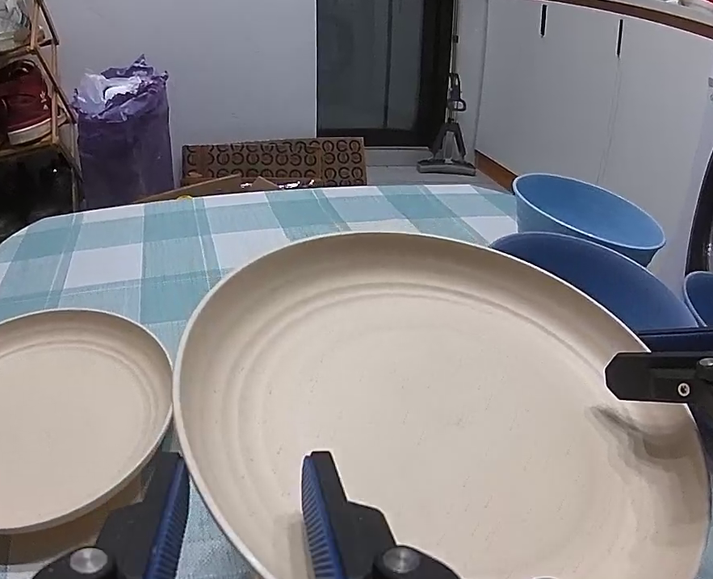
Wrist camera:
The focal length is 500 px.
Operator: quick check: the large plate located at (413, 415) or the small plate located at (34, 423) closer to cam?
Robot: the large plate
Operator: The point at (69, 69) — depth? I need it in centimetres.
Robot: 96.2 cm
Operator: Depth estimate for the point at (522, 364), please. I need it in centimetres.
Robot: 19.1 cm
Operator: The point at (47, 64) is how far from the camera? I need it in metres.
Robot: 0.863 m
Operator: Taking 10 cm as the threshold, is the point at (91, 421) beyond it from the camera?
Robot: yes
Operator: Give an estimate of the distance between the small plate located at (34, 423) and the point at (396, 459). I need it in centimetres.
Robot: 24.2 cm
